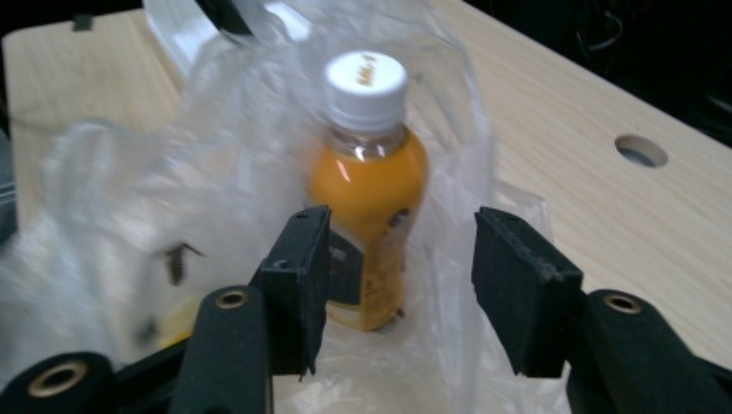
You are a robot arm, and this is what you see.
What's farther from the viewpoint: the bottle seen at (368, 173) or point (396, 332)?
point (396, 332)
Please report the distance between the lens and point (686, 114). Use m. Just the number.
1.200
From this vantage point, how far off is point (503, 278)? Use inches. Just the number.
3.3
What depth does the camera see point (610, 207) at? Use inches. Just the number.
12.8
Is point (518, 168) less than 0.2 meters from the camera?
no
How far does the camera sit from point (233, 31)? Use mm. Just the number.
199
